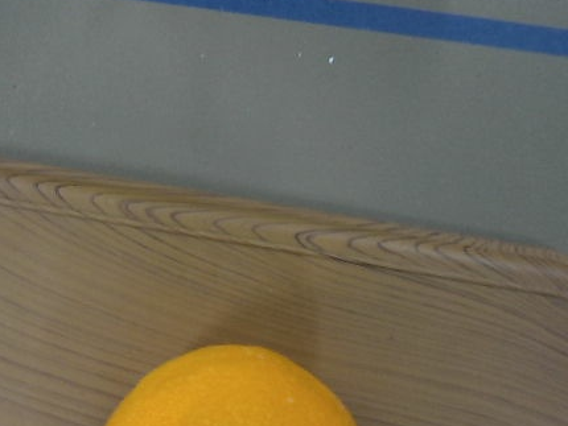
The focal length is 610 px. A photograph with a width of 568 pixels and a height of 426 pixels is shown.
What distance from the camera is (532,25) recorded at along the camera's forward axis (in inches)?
8.89

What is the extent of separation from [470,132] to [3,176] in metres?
0.16

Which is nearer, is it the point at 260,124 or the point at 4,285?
the point at 4,285

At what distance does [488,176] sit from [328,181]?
5.8cm

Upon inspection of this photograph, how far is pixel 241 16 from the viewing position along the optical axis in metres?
0.22

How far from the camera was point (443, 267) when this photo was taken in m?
0.21

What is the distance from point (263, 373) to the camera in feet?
0.55

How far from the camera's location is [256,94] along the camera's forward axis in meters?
0.22

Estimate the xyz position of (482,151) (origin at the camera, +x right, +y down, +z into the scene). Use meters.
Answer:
(0.072, -0.023, 0.225)

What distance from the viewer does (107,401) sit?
20.1cm

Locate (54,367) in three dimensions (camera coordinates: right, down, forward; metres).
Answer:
(-0.075, 0.051, 0.200)

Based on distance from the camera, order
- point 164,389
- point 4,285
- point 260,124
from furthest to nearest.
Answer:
point 260,124 > point 4,285 > point 164,389

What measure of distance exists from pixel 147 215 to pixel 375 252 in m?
0.08

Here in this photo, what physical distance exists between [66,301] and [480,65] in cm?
16.7

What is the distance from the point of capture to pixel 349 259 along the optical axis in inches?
8.13

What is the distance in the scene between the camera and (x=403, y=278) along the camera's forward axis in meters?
0.21

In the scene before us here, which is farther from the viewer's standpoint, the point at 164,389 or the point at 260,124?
the point at 260,124

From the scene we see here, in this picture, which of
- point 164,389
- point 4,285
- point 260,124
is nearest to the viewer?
point 164,389

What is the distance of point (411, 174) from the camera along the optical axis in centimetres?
22.3

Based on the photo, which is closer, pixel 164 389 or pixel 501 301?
pixel 164 389

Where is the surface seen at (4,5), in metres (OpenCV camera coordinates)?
(-0.101, -0.075, 0.213)

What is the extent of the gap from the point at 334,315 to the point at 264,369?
4.4 centimetres

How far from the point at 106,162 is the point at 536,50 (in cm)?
16.1
